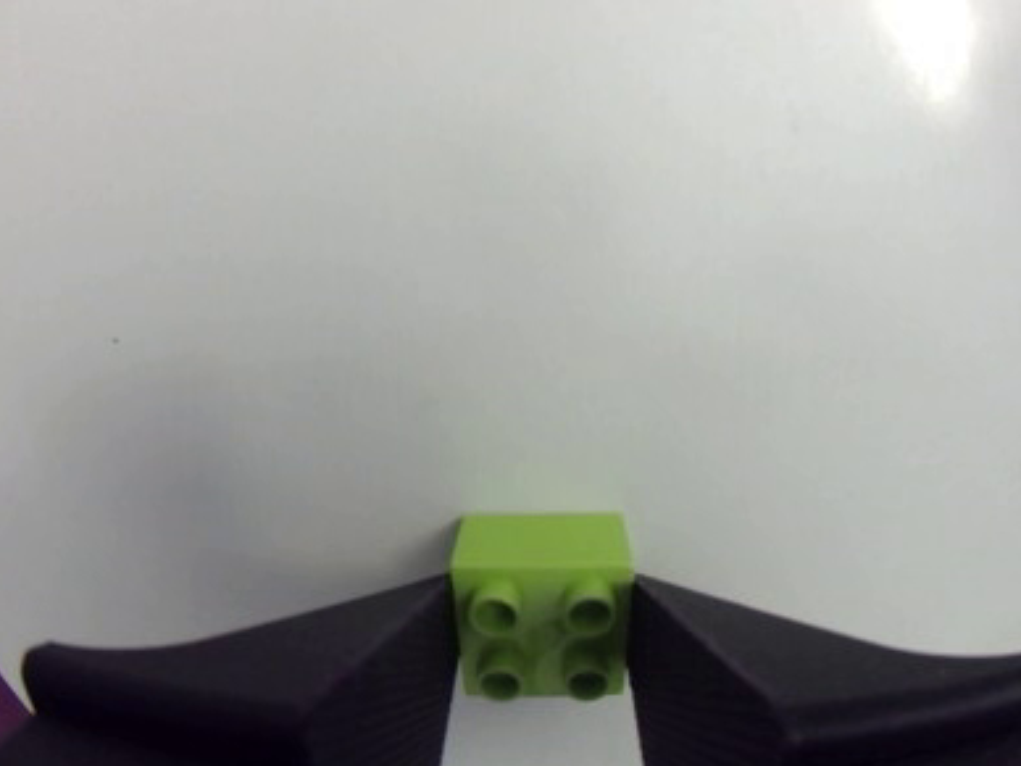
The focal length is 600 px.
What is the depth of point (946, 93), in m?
0.085
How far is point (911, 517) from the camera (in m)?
0.116
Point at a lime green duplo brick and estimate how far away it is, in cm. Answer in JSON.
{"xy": [543, 606], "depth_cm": 9.9}
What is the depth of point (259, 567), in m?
0.122
